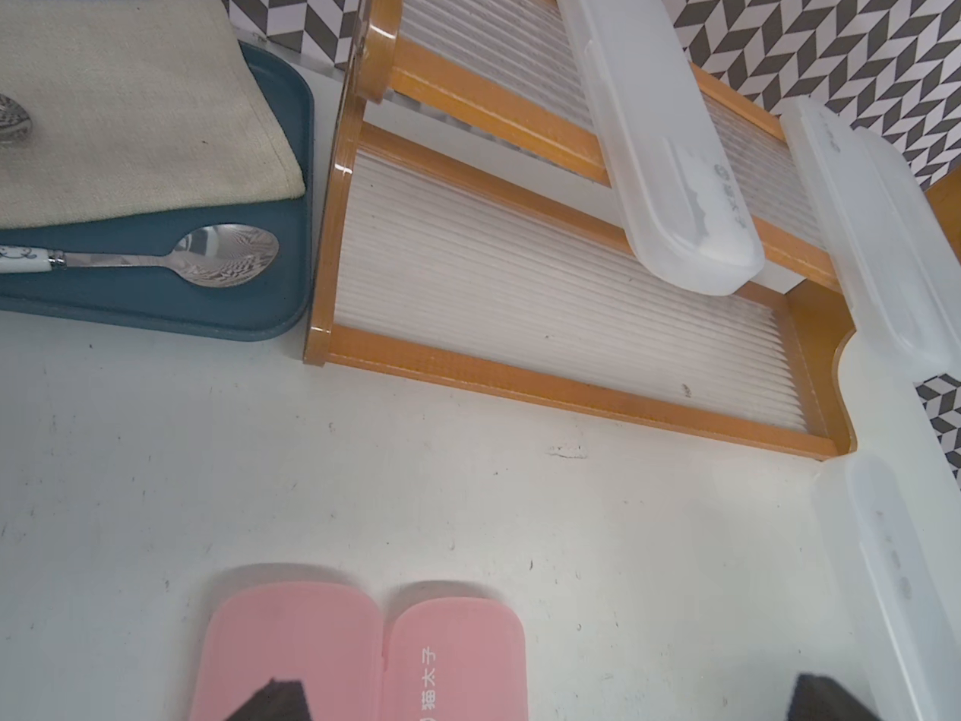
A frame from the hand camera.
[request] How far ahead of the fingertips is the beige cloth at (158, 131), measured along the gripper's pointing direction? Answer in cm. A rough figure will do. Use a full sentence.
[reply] The remaining forward travel before the fingers are even with the beige cloth at (158, 131) is 27 cm.
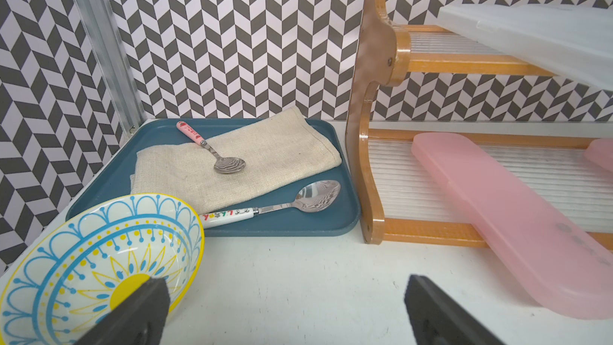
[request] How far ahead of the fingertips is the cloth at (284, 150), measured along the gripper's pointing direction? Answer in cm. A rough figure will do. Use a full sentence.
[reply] The remaining forward travel before the fingers are even with the cloth at (284, 150) is 24 cm.
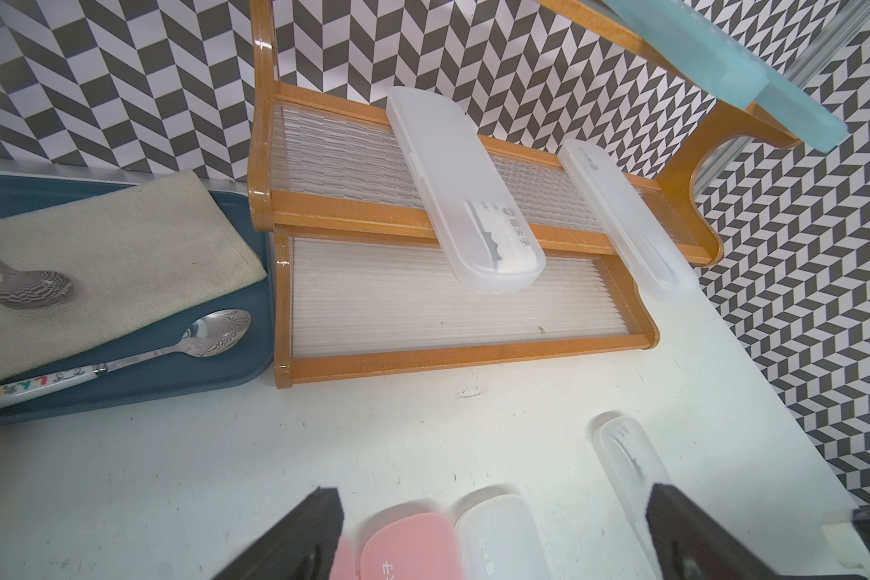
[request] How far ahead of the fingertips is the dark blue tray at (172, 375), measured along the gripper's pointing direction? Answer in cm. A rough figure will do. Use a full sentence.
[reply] The remaining forward travel before the fingers are even with the dark blue tray at (172, 375) is 15 cm.
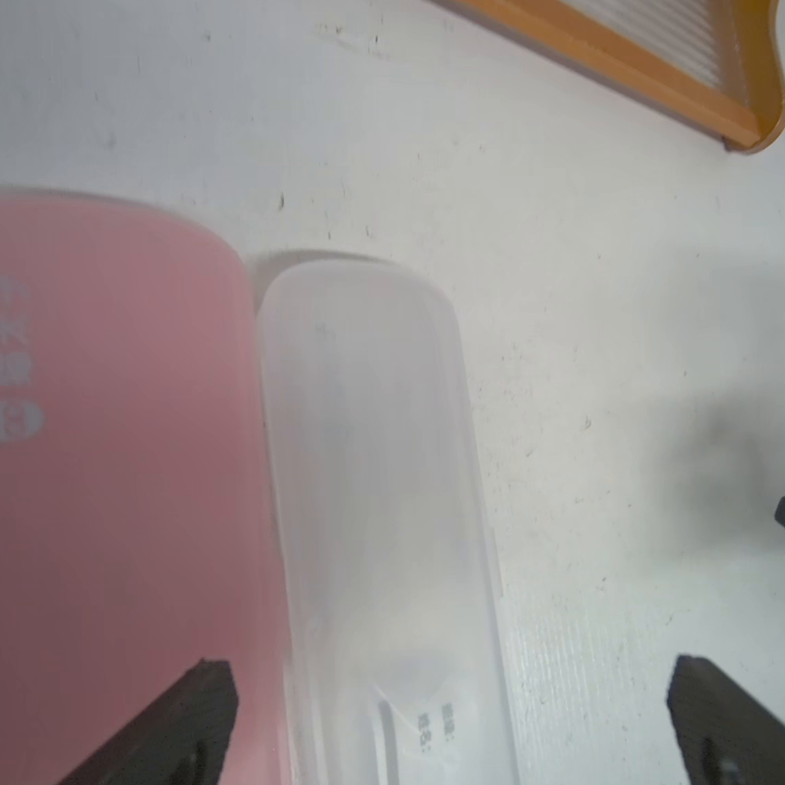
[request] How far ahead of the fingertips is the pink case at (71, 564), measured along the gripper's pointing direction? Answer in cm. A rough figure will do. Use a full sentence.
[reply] The remaining forward travel before the fingers are even with the pink case at (71, 564) is 3 cm.
